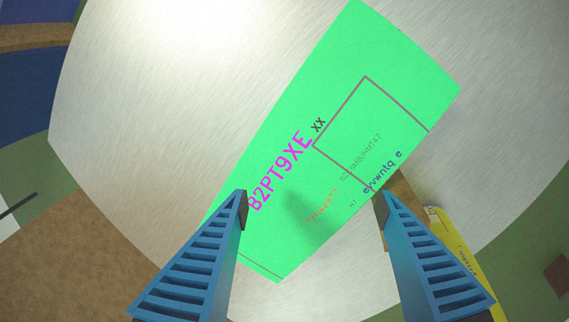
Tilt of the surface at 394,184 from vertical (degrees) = 0
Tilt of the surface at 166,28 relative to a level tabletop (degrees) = 0
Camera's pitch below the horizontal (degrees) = 66
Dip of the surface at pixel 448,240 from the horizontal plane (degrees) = 90
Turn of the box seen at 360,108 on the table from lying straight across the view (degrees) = 56
